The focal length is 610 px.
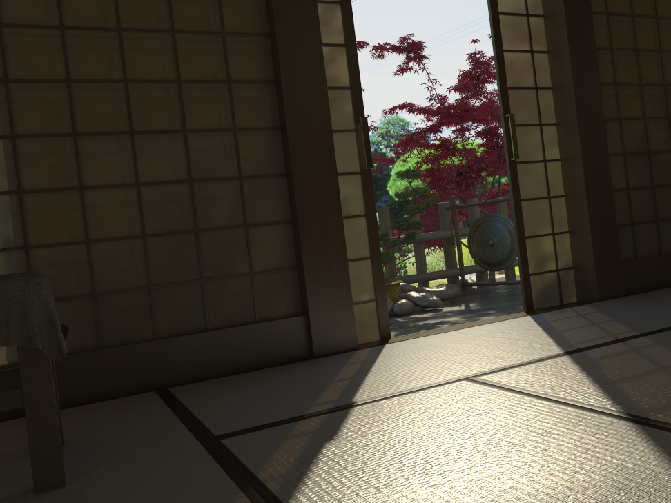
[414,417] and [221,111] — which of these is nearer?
[414,417]

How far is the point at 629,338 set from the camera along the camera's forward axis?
2.73 m

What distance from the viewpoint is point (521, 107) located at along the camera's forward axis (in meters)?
4.10

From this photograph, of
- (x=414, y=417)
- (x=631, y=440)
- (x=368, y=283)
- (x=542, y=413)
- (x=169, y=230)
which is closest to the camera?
(x=631, y=440)

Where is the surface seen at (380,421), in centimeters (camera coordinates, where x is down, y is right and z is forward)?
(53, 14, 193)

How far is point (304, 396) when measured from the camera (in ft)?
7.78

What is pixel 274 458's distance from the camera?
1.70 metres

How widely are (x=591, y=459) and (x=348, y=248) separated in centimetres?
221

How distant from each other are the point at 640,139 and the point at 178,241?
11.1 ft

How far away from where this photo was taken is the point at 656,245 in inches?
174

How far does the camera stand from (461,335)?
3.32 m

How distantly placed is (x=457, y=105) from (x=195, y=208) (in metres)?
5.57

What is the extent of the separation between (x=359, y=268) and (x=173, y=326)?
3.66ft

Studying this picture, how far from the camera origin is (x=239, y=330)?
308 cm

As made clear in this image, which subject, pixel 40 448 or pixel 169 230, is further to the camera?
pixel 169 230

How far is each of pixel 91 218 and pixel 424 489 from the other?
211 centimetres

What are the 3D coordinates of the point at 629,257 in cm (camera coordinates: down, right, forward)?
(4, 207, 431)

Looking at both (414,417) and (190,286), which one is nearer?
(414,417)

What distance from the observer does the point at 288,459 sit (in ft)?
5.49

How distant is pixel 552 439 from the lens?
1.59 metres

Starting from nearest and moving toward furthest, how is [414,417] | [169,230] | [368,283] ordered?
[414,417], [169,230], [368,283]

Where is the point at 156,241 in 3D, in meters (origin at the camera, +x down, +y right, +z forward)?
(-0.05, -0.87, 2.97)

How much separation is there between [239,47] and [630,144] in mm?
2869
